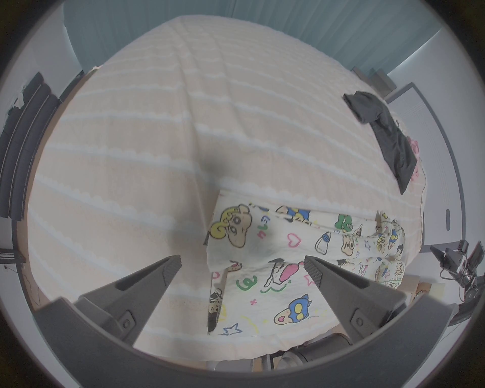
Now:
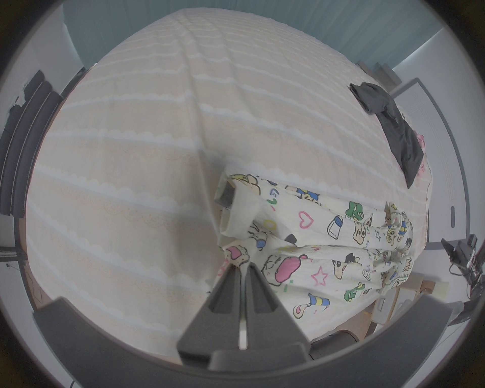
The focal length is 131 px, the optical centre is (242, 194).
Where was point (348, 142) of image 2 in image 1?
[339, 155]
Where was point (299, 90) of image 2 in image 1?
[292, 105]
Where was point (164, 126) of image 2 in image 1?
[163, 147]
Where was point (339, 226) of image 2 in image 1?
[327, 241]
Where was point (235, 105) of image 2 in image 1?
[229, 125]
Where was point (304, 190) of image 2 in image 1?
[294, 209]
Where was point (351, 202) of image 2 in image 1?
[340, 215]
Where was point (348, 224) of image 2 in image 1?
[336, 238]
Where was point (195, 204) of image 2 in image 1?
[194, 222]
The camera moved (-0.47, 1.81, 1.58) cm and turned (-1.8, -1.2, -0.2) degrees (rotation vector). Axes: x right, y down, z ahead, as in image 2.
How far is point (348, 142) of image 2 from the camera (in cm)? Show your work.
Same point in image 1: (339, 155)
Lens distortion: too large to triangulate
Depth ~ 22.5 cm
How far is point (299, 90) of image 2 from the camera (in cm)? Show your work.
Same point in image 1: (292, 105)
Lens distortion: too large to triangulate
Depth ~ 22.1 cm
